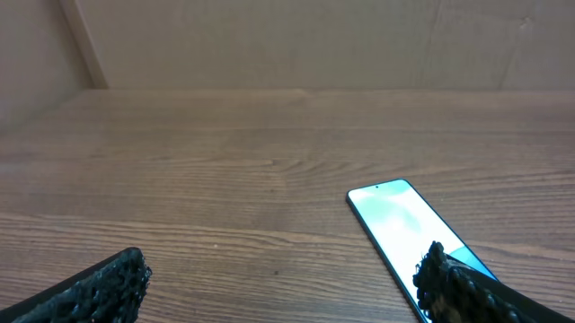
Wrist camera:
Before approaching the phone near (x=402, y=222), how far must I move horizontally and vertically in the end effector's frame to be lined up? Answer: right by 11.1 centimetres / down by 10.6 centimetres
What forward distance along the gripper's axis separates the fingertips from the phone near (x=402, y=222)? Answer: 15.9 centimetres
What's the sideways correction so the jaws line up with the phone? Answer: right by 11.1 centimetres
